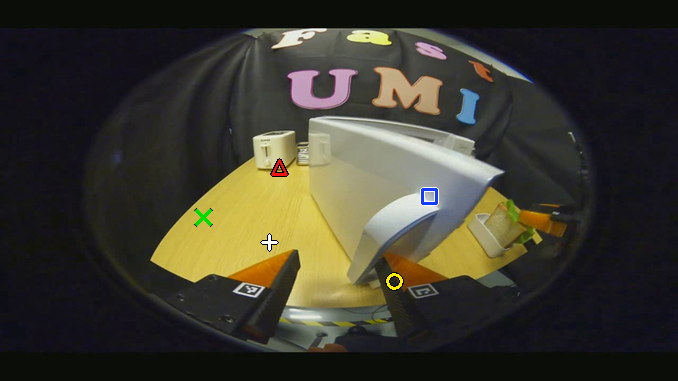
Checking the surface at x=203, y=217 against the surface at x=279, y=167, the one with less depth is the surface at x=203, y=217.
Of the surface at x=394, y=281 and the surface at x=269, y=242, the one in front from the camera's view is the surface at x=394, y=281.
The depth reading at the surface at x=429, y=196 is 9.2 cm.
